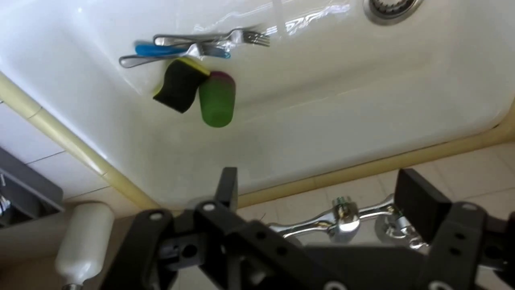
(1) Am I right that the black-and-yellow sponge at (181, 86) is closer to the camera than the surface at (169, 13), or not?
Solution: No.
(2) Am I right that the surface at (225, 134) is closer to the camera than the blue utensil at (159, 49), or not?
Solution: No.
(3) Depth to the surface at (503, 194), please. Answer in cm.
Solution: 53.7
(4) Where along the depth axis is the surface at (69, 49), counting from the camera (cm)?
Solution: 49.1
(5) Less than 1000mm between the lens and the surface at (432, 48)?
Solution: Yes.
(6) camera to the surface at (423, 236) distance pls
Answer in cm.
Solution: 13.4
